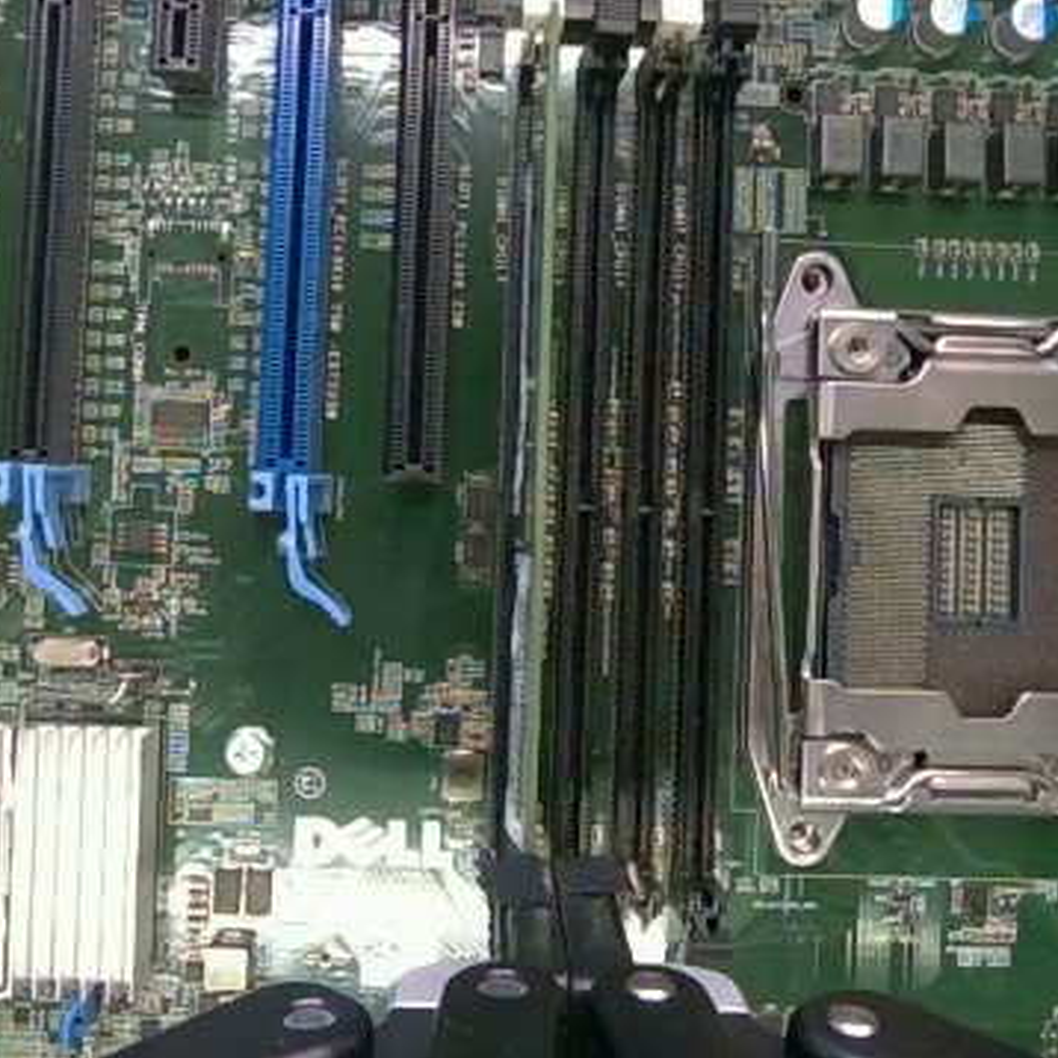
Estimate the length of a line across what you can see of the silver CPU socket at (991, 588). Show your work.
Real size ≈ 8.4 cm
Endpoints: (987, 814), (996, 318)
Size in pixels = sqrt((996 - 987)^2 + (814 - 318)^2) = 496 px
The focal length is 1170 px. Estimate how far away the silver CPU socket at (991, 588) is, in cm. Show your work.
Distance = focal length * real size / size in pixels = 1170 * 8.4 / 496 = 19.8 cm
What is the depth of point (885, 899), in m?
0.198
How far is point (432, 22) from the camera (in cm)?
19.7
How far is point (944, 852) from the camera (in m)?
0.198
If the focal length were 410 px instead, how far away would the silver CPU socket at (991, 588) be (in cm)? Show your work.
Distance = focal length * real size / size in pixels = 410 * 8.4 / 496 = 6.9 cm
